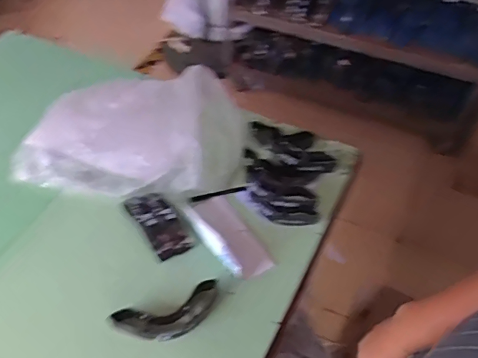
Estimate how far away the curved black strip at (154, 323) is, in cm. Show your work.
Edge pixels: (109, 319), (218, 282)
Real size ≈ 20.0 cm
Apparent size = sqrt((218 - 109)^2 + (319 - 282)^2) = 115 px
Focal length ≈ 460 px
Distance = focal length * real size / apparent size = 460 * 20.0 / 115 = 80.0 cm
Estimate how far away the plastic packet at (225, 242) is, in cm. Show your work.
Edge pixels: (200, 202), (258, 275)
Real size ≈ 18.5 cm
Apparent size = sqrt((258 - 200)^2 + (275 - 202)^2) = 93 px
Distance = focal length * real size / apparent size = 460 * 18.5 / 93 = 91.5 cm
